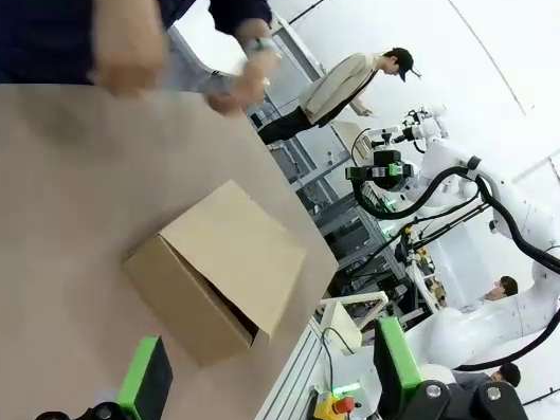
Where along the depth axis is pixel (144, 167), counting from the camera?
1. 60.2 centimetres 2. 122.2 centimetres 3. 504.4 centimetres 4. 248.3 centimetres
1
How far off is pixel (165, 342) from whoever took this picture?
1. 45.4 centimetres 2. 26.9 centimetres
1
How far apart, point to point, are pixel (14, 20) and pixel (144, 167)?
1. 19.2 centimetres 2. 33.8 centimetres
2
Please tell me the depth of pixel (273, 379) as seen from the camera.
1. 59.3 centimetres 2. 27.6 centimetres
1
